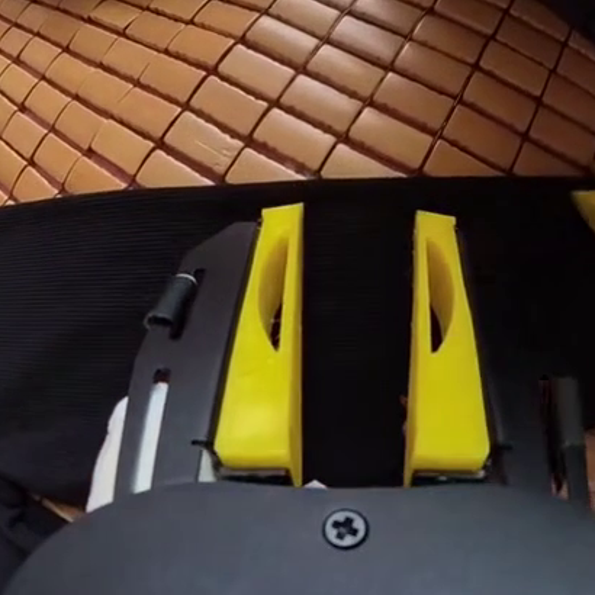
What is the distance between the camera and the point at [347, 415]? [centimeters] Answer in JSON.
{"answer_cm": 16.6}
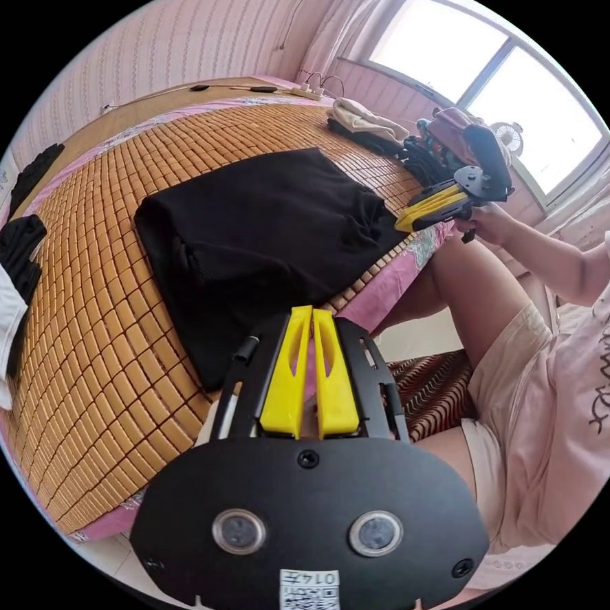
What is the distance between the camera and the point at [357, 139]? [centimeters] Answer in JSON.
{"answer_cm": 51.3}
